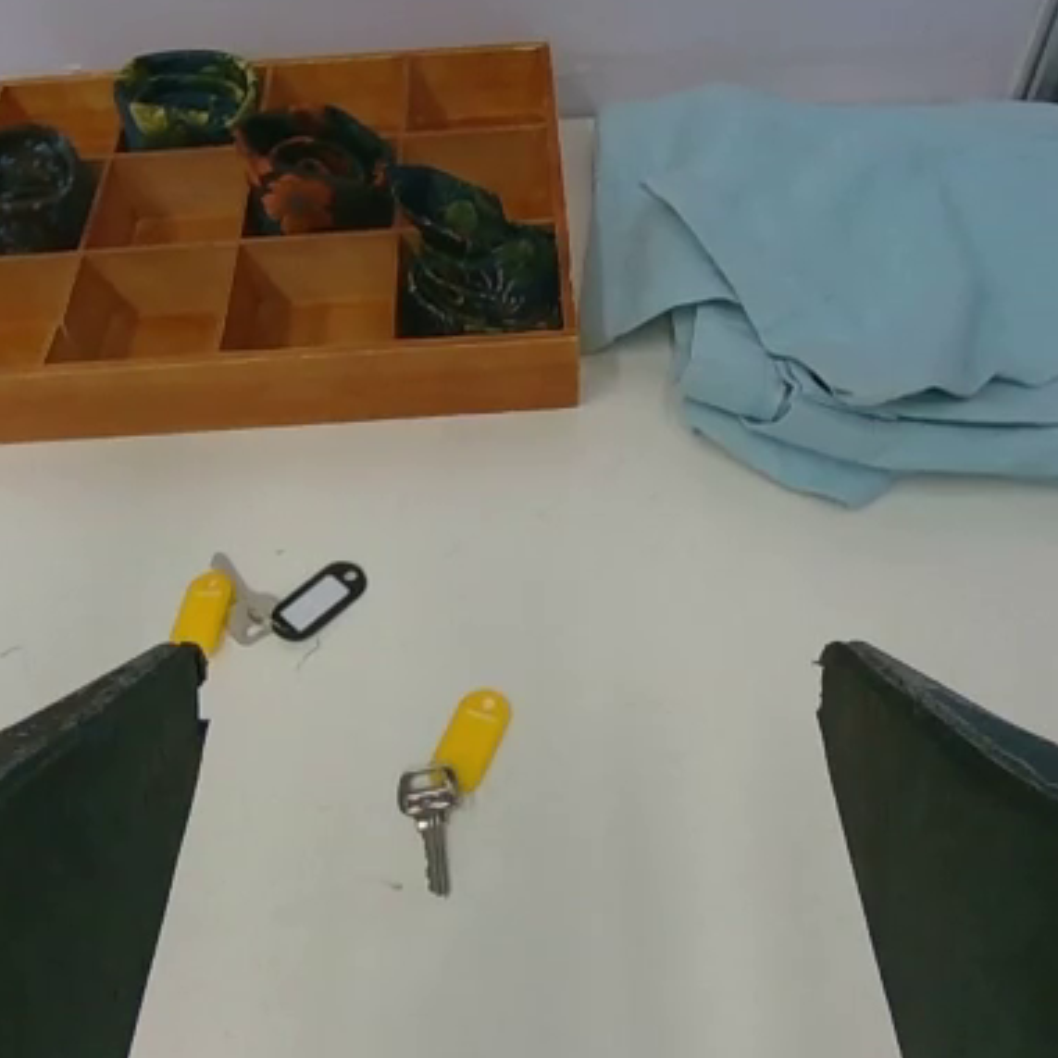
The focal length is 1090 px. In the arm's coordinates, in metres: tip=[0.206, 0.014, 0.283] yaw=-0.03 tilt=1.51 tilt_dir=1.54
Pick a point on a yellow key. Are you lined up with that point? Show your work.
Yellow key: pixel (479, 723)
Where the gripper would land, going straight down: (560, 1051)
Gap right in the picture ~ -0.030 m
Gap up in the picture ~ 0.124 m
Picture right, in the arm's axes = (cos(yaw), sin(yaw)) = (cos(-0.03), sin(-0.03)) = (1.000, -0.030)
Picture up, in the arm's axes = (-sin(yaw), cos(yaw)) = (0.030, 1.000)
Move = gap right * picture right + gap up * picture up = -0.030 * (1.000, -0.030) + 0.124 * (0.030, 1.000) = (-0.026, 0.125) m
Goal = tip + move = (0.206, 0.014) + (-0.026, 0.125) = (0.180, 0.139) m
Distance to move = sqrt((-0.026)**2 + 0.125**2) = 0.128 m
Lined up (within 0.02 m)? 0.128 >= 0.02, so no
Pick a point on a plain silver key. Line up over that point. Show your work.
Plain silver key: pixel (429, 792)
Where the gripper would land, going straight down: (560, 1051)
Gap right in the picture ~ -0.049 m
Gap up in the picture ~ 0.095 m
Picture right, in the arm's axes = (cos(yaw), sin(yaw)) = (cos(-0.03), sin(-0.03)) = (1.000, -0.030)
Picture up, in the arm's axes = (-sin(yaw), cos(yaw)) = (0.030, 1.000)
Move = gap right * picture right + gap up * picture up = -0.049 * (1.000, -0.030) + 0.095 * (0.030, 1.000) = (-0.046, 0.096) m
Goal = tip + move = (0.206, 0.014) + (-0.046, 0.096) = (0.160, 0.110) m
Distance to move = sqrt((-0.046)**2 + 0.096**2) = 0.106 m
Lined up before moving (within 0.02 m)? 0.106 >= 0.02, so no
